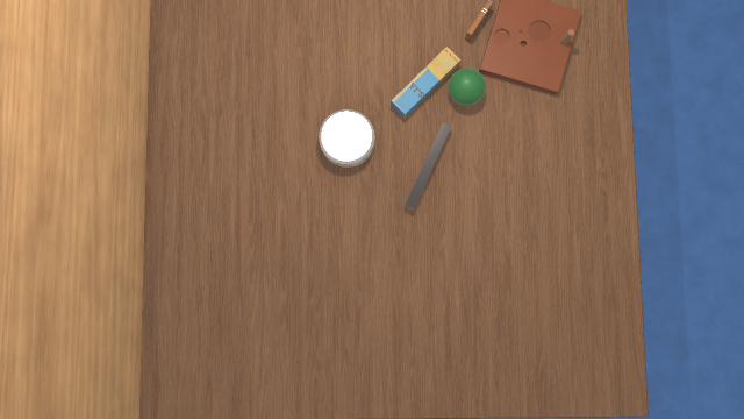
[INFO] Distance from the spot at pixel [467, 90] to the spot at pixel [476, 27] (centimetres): 10.8
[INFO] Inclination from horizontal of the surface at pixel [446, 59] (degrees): 0
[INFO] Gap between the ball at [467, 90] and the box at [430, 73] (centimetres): 0.8
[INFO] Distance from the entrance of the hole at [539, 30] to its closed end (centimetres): 0.4
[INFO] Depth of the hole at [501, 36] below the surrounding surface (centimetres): 0.5
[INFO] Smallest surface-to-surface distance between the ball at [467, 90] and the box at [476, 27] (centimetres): 5.2
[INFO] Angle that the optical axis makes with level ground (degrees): 84
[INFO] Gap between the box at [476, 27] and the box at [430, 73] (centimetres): 3.5
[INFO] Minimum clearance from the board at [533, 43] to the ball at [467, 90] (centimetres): 1.1
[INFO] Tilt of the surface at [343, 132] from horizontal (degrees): 0
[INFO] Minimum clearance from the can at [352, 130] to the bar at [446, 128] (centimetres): 8.1
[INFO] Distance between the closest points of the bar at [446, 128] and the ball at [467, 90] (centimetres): 3.6
